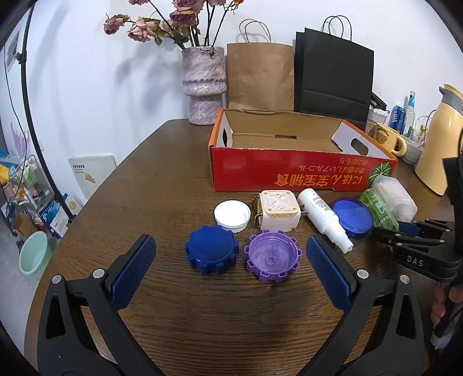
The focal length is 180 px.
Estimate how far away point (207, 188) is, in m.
0.264
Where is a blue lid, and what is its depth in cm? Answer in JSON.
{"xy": [354, 216], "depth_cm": 19.0}
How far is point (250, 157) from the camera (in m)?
0.218
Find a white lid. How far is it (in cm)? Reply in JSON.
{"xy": [232, 214], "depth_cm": 19.8}
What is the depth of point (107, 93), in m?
0.540
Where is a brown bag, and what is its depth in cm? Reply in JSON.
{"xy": [261, 69], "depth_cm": 44.3}
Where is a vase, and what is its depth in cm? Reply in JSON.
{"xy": [205, 85], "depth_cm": 42.6}
